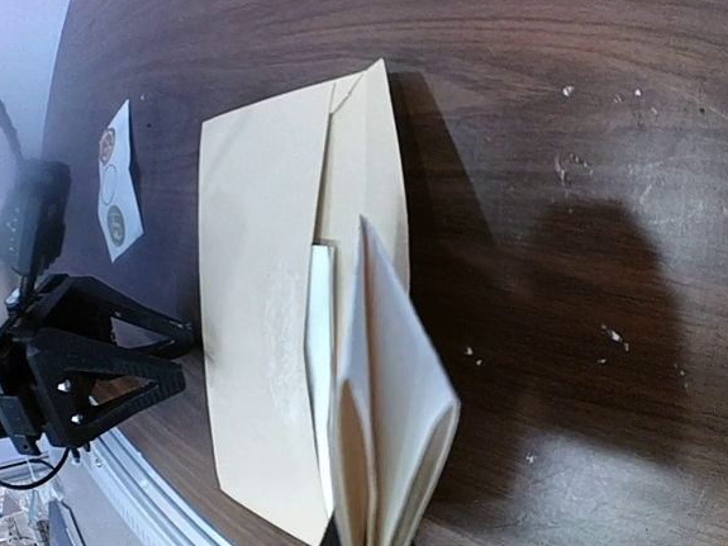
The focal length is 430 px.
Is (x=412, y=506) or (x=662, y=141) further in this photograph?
(x=662, y=141)

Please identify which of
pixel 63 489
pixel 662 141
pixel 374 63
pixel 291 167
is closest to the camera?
pixel 662 141

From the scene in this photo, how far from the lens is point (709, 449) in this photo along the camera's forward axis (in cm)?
9.3

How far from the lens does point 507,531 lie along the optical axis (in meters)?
0.13

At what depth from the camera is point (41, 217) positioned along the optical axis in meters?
0.16

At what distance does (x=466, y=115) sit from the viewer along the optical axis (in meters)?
0.14

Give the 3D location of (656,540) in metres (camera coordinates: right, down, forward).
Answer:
(0.098, 0.089, 0.101)

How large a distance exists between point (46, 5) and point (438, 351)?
0.74 meters

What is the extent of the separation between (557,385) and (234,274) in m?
0.15

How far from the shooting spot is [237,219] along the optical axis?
0.20m

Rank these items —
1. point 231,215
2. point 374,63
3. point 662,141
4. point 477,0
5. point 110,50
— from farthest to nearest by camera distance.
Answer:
1. point 110,50
2. point 231,215
3. point 374,63
4. point 477,0
5. point 662,141

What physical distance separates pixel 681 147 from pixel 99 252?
0.39m

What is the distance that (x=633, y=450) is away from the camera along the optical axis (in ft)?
0.35

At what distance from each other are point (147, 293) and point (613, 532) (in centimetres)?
29.2

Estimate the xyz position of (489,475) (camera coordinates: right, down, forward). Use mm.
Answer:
(45, 72, 137)

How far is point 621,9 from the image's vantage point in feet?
0.33

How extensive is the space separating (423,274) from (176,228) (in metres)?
0.16

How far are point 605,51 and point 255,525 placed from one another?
0.28 m

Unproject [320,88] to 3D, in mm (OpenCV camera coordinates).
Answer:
(-18, -77, 168)

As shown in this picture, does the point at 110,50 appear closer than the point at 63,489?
Yes

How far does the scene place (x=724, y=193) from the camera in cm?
9.0

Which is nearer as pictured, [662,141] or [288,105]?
[662,141]

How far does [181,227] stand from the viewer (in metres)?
0.24
